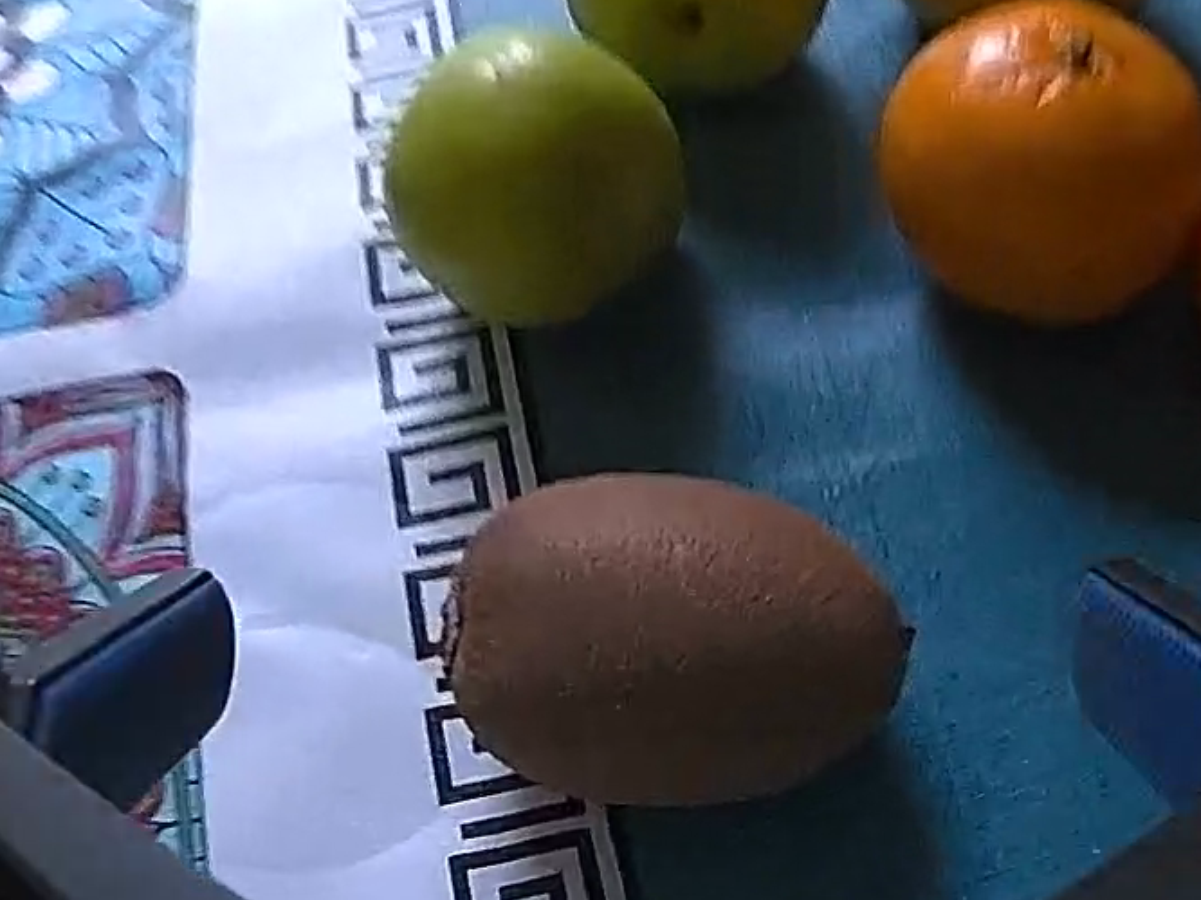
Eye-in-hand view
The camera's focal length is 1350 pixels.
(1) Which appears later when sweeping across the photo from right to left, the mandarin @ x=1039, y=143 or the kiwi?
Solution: the kiwi
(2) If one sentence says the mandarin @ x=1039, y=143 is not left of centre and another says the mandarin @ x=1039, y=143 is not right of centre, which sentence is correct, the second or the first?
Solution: the first
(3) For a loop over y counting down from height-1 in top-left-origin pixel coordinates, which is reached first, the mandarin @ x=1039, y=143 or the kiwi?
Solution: the kiwi
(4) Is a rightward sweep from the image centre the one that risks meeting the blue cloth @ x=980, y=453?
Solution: yes
